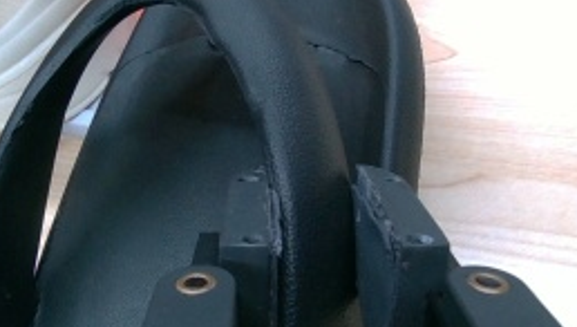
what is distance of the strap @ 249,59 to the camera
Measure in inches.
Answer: about 3.8 inches
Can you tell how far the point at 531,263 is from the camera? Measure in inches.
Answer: about 6.8 inches
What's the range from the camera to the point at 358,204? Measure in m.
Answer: about 0.090 metres
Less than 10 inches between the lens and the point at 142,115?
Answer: yes
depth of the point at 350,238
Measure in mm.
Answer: about 91 millimetres
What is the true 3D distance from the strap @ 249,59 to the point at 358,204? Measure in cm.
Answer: about 3.6 centimetres
